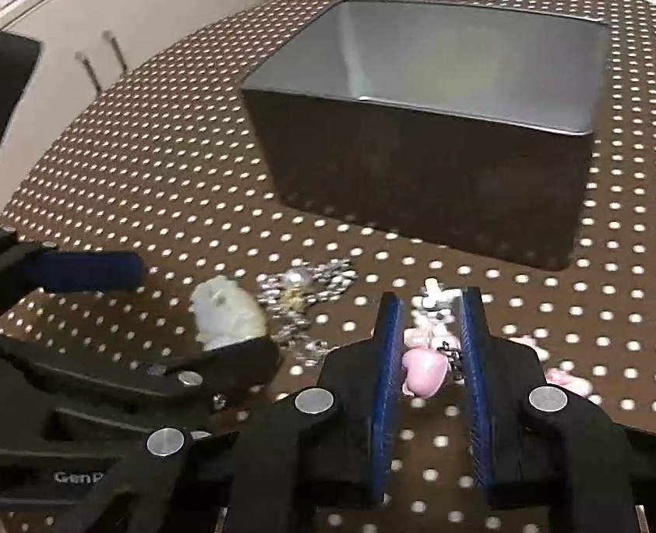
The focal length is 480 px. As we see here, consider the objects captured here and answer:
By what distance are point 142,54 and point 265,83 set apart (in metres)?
0.835

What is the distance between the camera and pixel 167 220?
0.256 meters

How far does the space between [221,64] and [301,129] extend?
0.223 m

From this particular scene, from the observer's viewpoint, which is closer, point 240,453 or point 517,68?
point 240,453

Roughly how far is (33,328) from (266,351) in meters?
0.155

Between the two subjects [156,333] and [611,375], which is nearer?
[611,375]

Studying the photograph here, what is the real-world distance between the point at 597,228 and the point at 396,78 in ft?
0.360

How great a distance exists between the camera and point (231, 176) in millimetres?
268

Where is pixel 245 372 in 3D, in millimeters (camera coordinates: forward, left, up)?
(157, 28, -35)

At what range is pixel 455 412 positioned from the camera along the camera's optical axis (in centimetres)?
15.8

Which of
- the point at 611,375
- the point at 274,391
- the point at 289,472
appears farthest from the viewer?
the point at 274,391

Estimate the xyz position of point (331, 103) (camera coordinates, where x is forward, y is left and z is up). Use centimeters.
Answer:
(17.0, 0.0, 5.9)

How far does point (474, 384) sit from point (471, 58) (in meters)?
0.135

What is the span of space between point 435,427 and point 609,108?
8.17 inches

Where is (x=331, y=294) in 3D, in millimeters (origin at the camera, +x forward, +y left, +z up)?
(201, -1, -12)

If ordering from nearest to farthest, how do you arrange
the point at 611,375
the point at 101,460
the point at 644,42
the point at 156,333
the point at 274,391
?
the point at 101,460, the point at 611,375, the point at 274,391, the point at 156,333, the point at 644,42

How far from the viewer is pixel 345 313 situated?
194mm

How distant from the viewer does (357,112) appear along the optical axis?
0.547ft

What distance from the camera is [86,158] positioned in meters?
0.325

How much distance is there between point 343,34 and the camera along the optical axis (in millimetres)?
204

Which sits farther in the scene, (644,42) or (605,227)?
(644,42)

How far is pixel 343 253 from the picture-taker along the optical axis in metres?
0.214

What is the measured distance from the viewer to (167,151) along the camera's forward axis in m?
0.300
